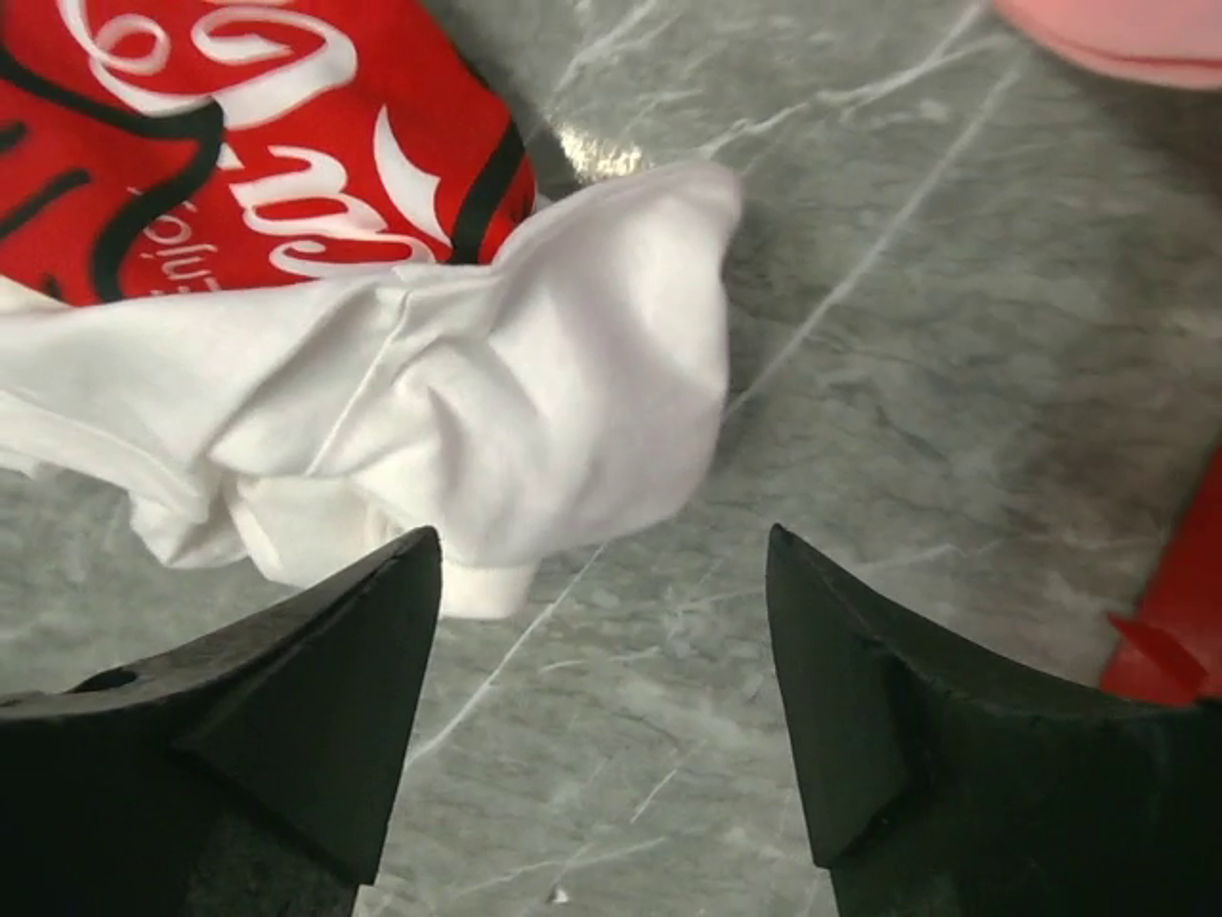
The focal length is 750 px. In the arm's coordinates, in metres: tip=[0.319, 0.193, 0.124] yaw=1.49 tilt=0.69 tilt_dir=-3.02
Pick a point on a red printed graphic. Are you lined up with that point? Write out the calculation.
Red printed graphic: pixel (197, 144)
Going straight down, the gripper lands at: (635, 494)
Gap right in the image: about -0.113 m
Gap up in the image: about 0.088 m
Image right, in the arm's axes = (cos(yaw), sin(yaw)) = (cos(1.49), sin(1.49)) = (0.081, 0.997)
Image up, in the arm's axes = (-sin(yaw), cos(yaw)) = (-0.997, 0.081)
Move = gap right * image right + gap up * image up = -0.113 * (0.081, 0.997) + 0.088 * (-0.997, 0.081) = (-0.097, -0.106) m
Target = tip + move = (0.319, 0.193) + (-0.097, -0.106) = (0.222, 0.087) m
Distance to move = sqrt((-0.097)^2 + (-0.106)^2) = 0.144 m
Lined up (within 0.02 m)? 0.144 >= 0.02, so no
